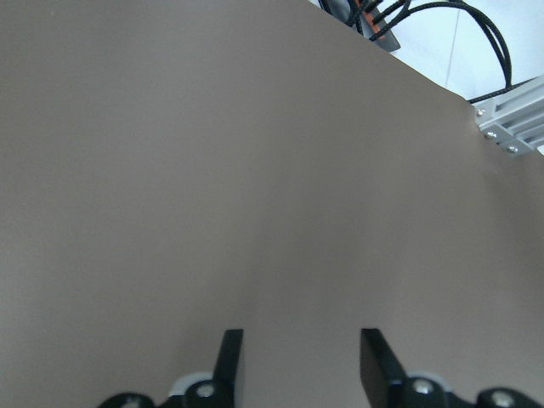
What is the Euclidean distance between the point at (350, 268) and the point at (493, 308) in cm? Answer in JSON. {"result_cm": 13.5}
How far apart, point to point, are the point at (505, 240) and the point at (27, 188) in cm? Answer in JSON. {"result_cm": 36.1}
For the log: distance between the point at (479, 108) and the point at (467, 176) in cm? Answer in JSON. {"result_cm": 7.4}
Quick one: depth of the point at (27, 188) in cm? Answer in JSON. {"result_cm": 21.8}
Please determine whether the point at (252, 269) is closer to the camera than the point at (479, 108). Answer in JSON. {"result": true}
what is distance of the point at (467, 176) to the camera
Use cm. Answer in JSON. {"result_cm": 34.0}
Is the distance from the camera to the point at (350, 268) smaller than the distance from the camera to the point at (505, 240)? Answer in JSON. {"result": true}
